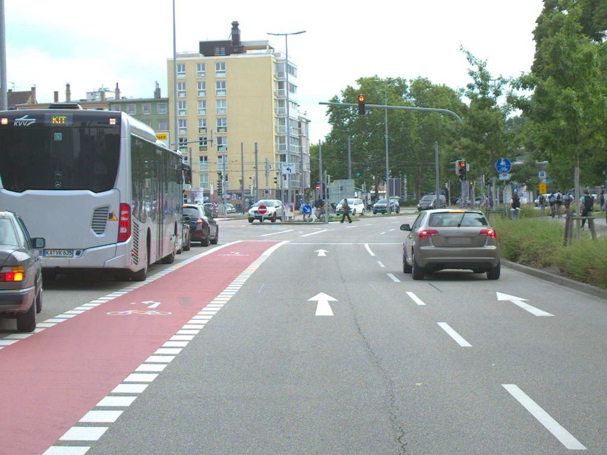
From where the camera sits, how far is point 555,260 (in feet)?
95.2

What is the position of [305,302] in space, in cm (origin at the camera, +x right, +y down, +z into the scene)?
(4, 116, 2054)

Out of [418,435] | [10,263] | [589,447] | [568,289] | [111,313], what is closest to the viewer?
[589,447]

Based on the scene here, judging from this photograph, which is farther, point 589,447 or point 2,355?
point 2,355

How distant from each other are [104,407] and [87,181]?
13615 mm

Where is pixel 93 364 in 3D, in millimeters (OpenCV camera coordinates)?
(-1984, 1285, 12394)

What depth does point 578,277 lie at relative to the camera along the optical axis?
25.4 m

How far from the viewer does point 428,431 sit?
29.3ft

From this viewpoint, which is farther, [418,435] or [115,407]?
[115,407]

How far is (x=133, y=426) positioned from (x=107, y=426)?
10.0 inches

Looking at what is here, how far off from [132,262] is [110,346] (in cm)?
914

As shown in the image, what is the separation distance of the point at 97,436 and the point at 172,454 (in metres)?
0.79

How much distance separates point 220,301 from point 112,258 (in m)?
3.17

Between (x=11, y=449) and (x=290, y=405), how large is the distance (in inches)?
99.7

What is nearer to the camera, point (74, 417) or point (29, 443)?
point (29, 443)

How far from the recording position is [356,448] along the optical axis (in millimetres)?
8313

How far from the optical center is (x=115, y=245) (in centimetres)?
2303

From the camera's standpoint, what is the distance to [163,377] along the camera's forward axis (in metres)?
11.7

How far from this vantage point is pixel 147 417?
9.29m

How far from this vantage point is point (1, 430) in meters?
8.77

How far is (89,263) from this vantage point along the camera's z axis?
904 inches

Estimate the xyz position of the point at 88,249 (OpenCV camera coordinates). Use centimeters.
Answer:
(-377, 39, 2304)

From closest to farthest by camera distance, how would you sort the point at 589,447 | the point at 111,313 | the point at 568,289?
the point at 589,447 < the point at 111,313 < the point at 568,289
